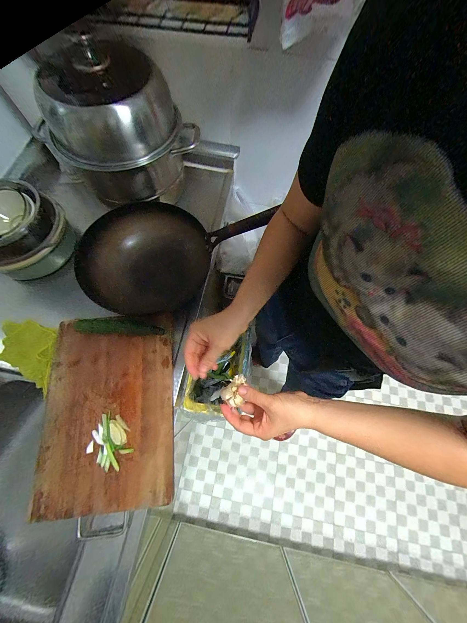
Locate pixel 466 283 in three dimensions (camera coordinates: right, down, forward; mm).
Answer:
(187, -22, 170)

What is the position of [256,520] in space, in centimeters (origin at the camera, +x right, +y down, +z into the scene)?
(10.9, 99.5, 101.6)

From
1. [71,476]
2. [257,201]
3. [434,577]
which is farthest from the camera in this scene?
[434,577]

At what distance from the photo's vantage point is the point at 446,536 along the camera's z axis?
1001 mm

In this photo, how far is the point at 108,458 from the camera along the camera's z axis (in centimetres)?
40.4

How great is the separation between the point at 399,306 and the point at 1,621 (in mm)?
959

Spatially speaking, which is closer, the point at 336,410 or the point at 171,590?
the point at 336,410

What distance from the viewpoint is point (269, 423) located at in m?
0.32

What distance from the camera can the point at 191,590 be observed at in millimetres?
840

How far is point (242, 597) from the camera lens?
81.3 cm

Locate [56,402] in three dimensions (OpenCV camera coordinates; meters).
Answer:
(-0.370, 0.191, 0.445)

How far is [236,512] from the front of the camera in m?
1.02

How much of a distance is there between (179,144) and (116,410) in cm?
62.1

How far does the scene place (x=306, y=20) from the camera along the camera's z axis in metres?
0.34

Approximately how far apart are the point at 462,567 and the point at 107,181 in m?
2.01

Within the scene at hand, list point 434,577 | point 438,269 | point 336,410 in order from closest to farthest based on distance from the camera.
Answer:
point 438,269
point 336,410
point 434,577

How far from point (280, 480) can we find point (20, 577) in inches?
38.00

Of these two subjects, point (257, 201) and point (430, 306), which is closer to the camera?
point (430, 306)

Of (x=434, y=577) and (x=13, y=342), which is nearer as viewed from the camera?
(x=13, y=342)

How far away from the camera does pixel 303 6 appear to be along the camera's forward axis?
0.32 meters

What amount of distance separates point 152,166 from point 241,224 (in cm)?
24.2

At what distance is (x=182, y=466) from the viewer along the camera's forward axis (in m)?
1.06

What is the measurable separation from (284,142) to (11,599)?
4.469 ft
